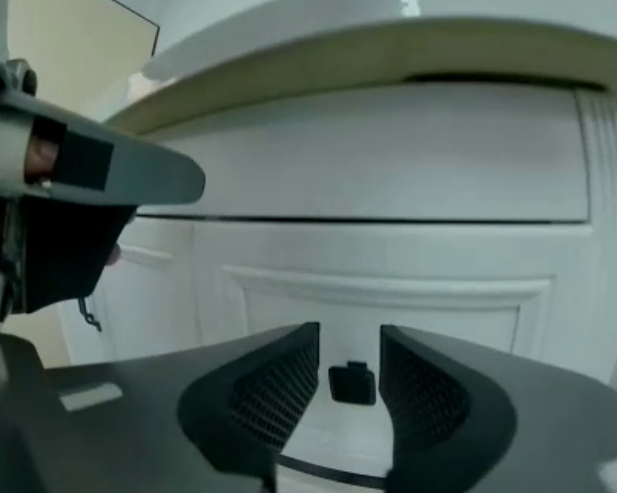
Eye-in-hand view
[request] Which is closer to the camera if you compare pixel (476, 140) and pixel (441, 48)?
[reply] Pixel (441, 48).
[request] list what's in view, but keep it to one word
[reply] cabinet
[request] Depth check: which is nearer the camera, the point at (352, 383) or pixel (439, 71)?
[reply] Pixel (439, 71).
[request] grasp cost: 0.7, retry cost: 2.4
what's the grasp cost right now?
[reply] The grasp cost is 0.7.
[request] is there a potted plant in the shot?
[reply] no, no plant
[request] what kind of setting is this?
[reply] indoors, by white cabinetry
